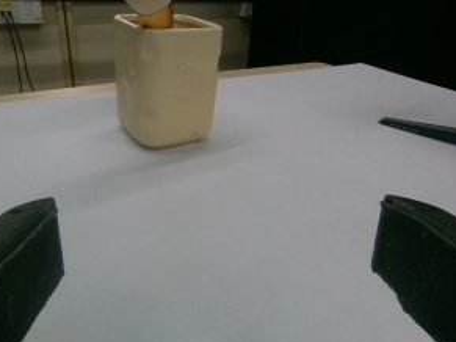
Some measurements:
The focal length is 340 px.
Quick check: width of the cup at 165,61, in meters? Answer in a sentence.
Width-wise, the cup at 165,61 comes in at 0.096 meters.
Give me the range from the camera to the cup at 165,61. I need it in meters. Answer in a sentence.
The depth of the cup at 165,61 is 0.280 meters.
